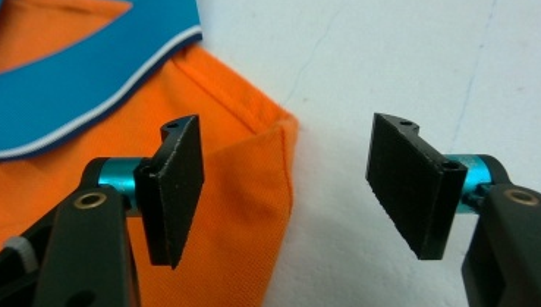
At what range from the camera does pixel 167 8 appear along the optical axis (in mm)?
174

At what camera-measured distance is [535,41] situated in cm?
15.1

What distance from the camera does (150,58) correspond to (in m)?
0.162

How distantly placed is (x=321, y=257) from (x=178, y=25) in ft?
0.450

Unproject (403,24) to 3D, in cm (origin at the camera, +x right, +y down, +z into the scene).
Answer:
(6.9, -6.7, 16.7)

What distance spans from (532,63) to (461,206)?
11.0cm

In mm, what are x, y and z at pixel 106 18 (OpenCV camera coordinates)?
(-101, -83, 192)

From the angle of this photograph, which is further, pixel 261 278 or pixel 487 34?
pixel 487 34

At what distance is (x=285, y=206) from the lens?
120 mm

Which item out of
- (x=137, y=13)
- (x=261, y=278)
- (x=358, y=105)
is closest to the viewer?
(x=261, y=278)

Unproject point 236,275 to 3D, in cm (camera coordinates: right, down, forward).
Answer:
(-1.2, 4.3, 11.2)

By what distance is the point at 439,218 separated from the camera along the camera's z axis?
75mm

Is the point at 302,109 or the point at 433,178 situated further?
the point at 302,109

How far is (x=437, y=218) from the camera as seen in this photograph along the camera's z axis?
7.5 centimetres

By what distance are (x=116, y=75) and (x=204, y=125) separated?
0.055 m

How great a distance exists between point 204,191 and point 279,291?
0.153ft

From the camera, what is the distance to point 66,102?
15.2 centimetres

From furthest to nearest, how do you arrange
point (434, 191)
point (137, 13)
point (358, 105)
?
point (137, 13), point (358, 105), point (434, 191)

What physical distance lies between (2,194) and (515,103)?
0.226 metres

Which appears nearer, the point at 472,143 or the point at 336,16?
the point at 472,143

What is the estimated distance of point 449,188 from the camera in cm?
7.2

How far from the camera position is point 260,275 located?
0.364 ft

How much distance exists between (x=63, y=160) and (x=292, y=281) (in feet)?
0.381
